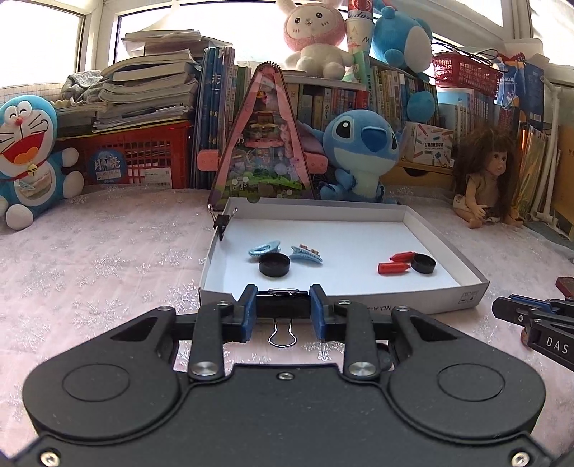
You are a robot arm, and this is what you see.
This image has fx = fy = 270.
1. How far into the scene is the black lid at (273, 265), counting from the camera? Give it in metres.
0.281m
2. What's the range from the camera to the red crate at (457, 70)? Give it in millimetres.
513mm
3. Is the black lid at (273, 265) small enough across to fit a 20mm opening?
No
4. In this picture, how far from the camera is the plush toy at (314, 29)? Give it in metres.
0.506m
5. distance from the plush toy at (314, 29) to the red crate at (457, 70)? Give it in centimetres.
39.4cm
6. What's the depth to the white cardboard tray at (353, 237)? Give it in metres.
0.377m
